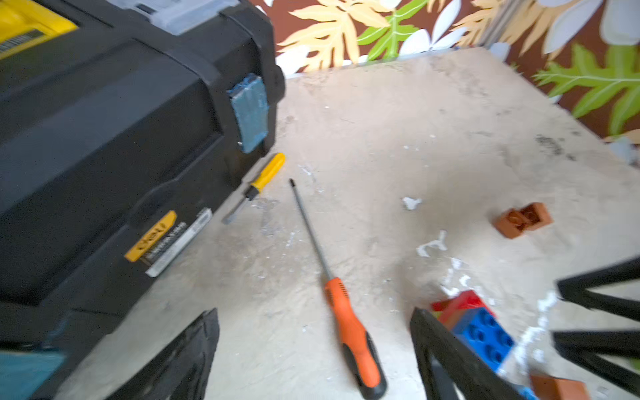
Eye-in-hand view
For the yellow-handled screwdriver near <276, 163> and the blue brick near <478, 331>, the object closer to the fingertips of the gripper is the blue brick.
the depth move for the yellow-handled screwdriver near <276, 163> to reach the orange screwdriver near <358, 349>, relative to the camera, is closer
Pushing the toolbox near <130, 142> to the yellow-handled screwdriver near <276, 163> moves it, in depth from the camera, farther
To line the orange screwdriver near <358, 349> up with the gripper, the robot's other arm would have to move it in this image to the left.
